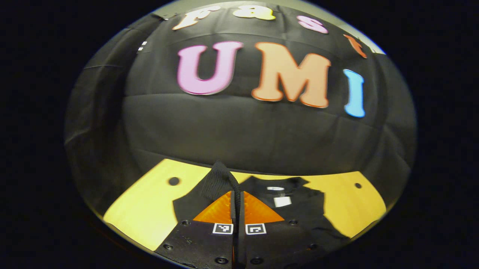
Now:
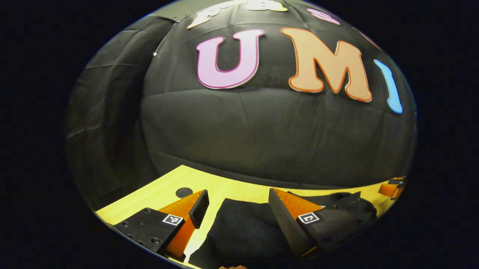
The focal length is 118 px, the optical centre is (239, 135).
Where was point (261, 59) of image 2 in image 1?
[235, 71]
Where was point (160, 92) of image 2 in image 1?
[142, 93]
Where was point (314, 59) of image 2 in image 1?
[278, 73]
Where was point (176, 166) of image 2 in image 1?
[160, 160]
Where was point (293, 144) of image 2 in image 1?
[255, 141]
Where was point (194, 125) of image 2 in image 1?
[175, 125]
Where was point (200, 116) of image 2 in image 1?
[180, 118]
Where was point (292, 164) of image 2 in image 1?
[254, 155]
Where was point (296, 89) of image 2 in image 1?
[258, 98]
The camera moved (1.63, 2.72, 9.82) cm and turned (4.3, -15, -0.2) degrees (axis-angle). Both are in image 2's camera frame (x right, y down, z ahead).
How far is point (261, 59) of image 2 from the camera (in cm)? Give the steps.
Same point in image 1: (235, 71)
Lens distortion: too large to triangulate
Estimated depth ≈ 28.5 cm
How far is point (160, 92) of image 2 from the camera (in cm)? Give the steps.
Same point in image 1: (142, 93)
Lens distortion: too large to triangulate
Estimated depth ≈ 44.8 cm
